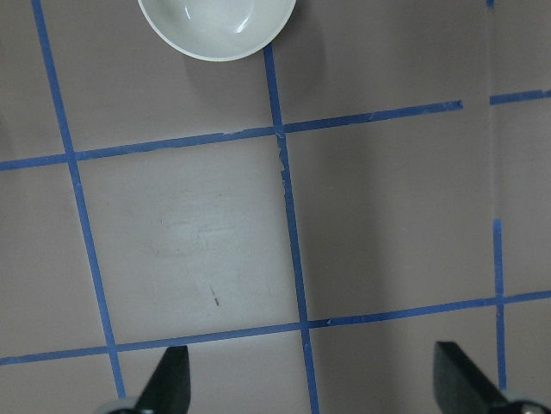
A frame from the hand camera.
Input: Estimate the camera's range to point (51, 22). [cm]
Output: Close to 42.7 cm.
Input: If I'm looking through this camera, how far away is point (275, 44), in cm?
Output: About 43.4 cm.
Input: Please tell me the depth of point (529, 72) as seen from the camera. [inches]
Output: Maybe 17.3 in.
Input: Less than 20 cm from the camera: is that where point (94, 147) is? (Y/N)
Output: N
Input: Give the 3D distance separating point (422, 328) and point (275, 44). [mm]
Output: Close to 380 mm.
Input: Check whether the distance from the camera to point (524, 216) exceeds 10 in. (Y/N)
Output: Y
